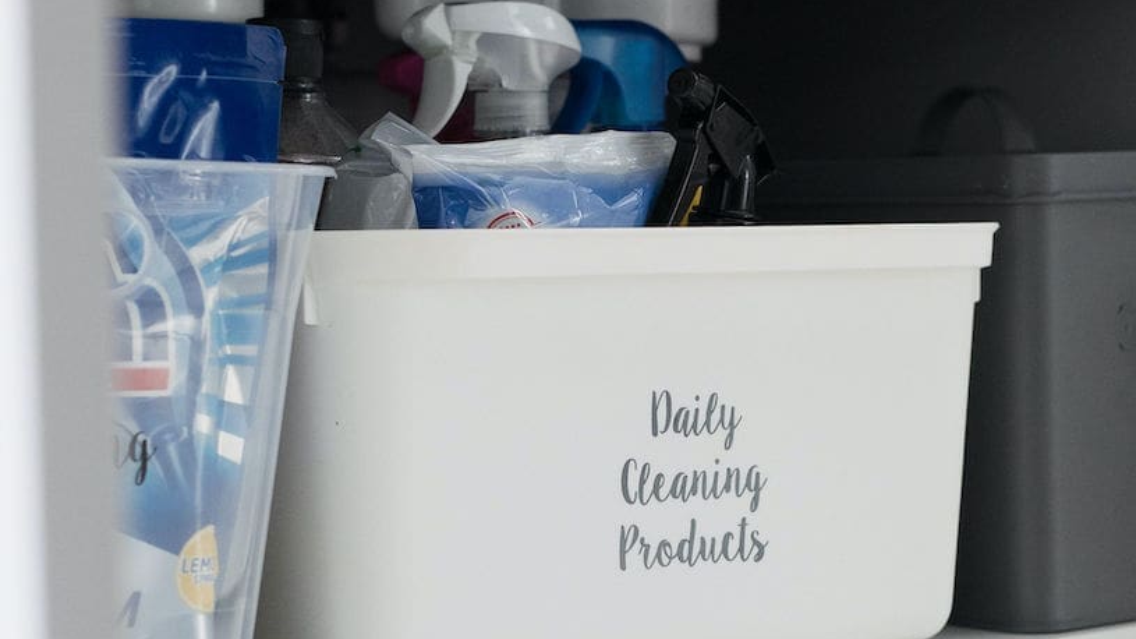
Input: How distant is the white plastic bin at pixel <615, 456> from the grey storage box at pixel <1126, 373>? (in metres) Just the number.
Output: 0.32
